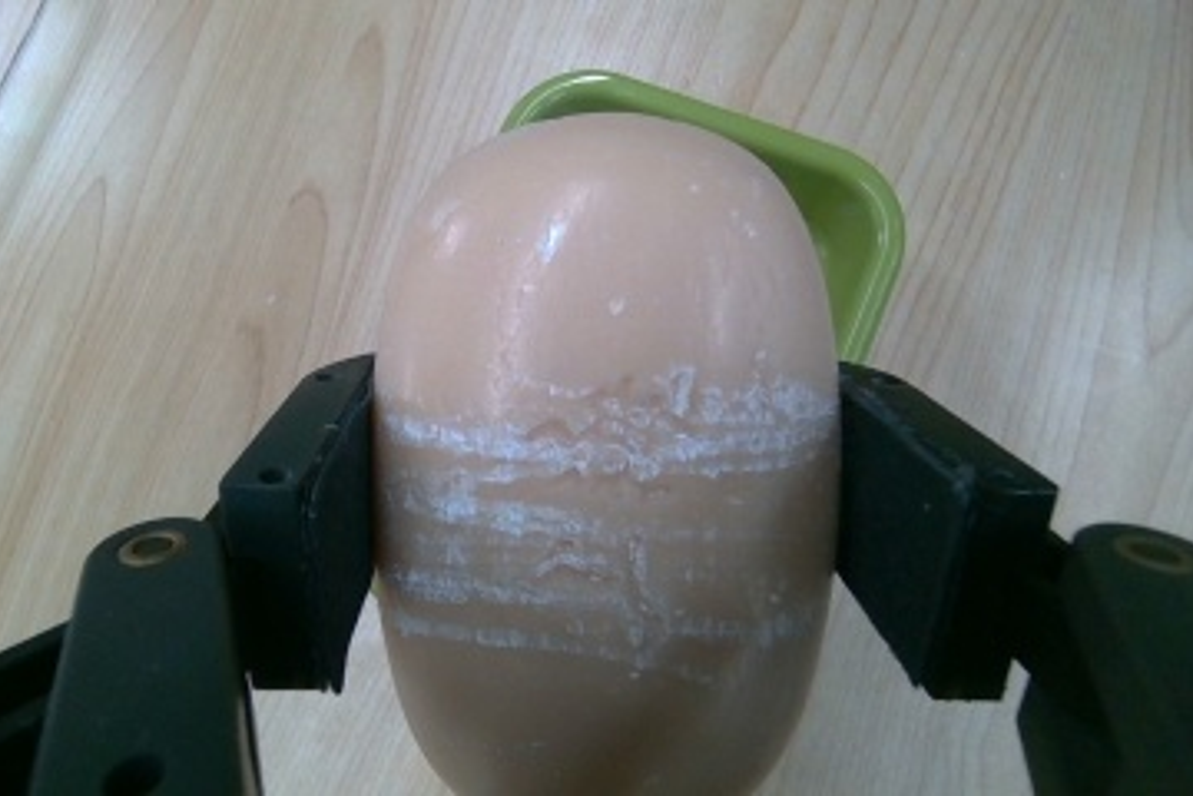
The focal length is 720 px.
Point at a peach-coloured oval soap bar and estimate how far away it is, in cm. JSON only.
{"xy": [608, 429], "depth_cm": 7.0}
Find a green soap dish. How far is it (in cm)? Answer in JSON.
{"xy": [843, 194], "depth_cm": 15.4}
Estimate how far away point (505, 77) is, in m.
0.20
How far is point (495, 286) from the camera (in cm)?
7.4
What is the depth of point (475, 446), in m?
0.07
